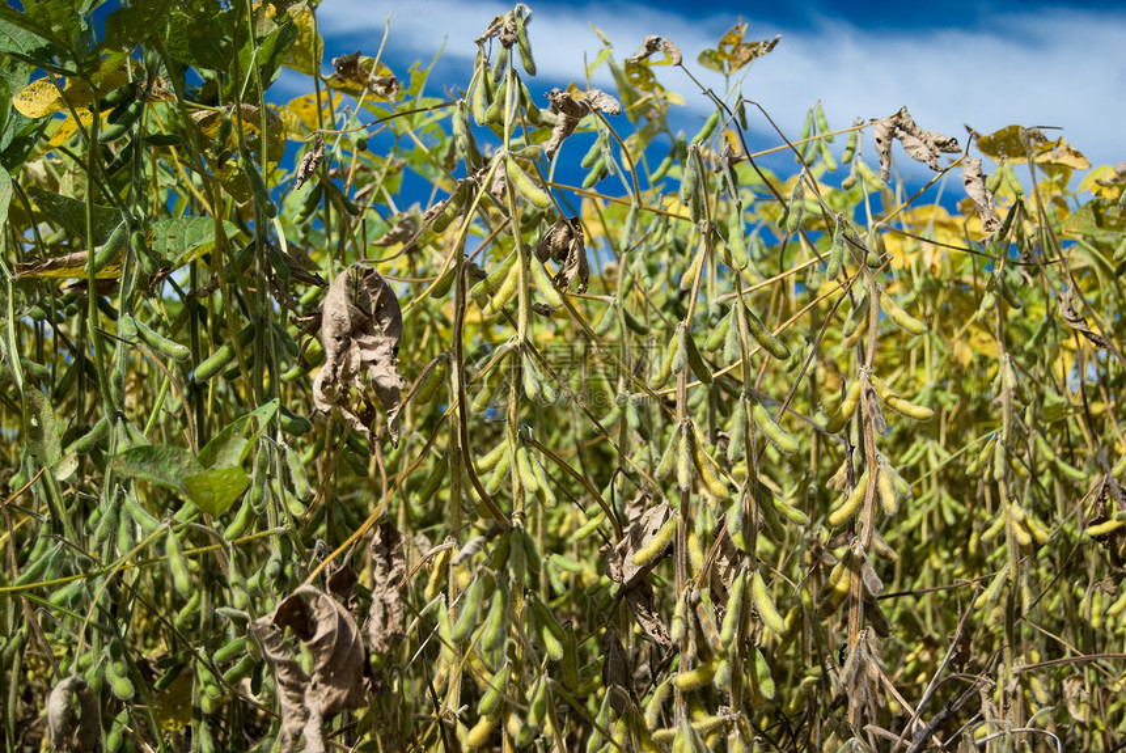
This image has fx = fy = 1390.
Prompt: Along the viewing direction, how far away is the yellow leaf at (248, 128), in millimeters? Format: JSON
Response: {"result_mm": 1000}

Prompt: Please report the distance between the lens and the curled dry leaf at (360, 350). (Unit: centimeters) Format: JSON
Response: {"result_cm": 77.5}

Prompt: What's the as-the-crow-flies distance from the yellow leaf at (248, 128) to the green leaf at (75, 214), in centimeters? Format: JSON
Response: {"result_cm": 14.8}

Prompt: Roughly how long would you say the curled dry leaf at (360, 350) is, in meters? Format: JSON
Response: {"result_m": 0.100}

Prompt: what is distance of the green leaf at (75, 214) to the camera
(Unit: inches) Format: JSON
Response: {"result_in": 35.9}

